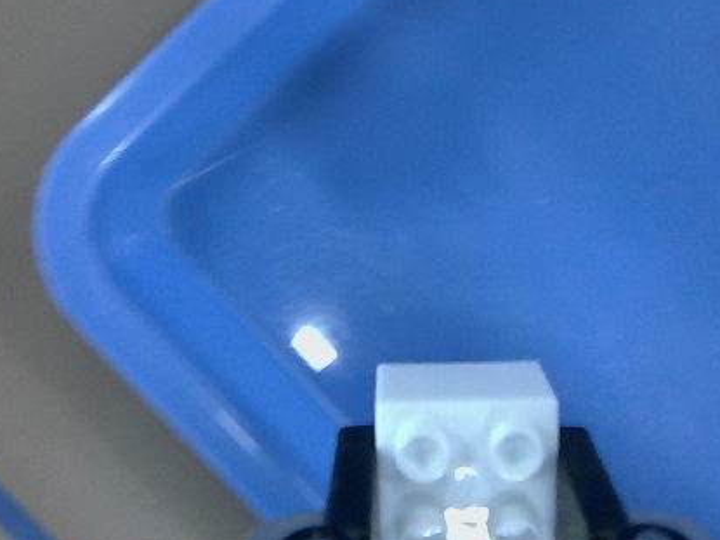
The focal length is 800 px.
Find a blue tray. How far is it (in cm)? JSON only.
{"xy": [583, 89], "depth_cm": 22.3}
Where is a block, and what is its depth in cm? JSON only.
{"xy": [467, 431], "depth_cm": 14.0}
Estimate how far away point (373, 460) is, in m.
0.140
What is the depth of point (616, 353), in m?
0.232
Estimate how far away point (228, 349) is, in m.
0.229
